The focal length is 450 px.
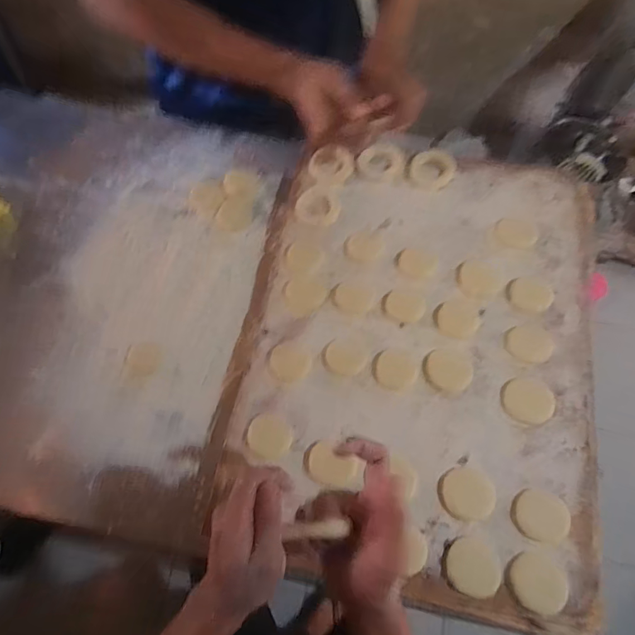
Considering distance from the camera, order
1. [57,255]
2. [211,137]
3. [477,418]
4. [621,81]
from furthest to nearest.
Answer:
[621,81] > [211,137] > [57,255] > [477,418]

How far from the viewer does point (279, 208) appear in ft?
2.31

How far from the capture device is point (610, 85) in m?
1.26

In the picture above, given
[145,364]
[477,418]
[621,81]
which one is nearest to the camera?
[477,418]

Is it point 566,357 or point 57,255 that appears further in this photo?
point 57,255

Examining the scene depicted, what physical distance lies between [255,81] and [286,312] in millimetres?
300

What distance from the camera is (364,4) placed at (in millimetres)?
719

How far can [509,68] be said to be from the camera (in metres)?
1.63

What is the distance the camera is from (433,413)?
0.53 meters

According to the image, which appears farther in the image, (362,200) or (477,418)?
(362,200)

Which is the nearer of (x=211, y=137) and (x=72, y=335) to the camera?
(x=72, y=335)

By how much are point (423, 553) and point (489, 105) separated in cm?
171.1

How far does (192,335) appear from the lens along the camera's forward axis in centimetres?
60.9

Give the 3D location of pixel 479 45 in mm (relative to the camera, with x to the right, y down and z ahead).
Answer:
(556, -927, 1595)

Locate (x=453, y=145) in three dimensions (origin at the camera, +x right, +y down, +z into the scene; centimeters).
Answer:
(58.8, -73.8, 198.4)

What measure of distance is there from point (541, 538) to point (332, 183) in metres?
0.53

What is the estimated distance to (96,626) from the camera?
1.40m

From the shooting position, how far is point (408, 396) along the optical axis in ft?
1.77

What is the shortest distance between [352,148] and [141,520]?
58.7 cm

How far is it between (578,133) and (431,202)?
1.24m

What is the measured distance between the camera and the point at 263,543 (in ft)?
1.10

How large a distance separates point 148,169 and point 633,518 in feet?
6.43

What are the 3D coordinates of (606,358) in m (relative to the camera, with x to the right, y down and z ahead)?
(1.224, 0.179, 1.893)
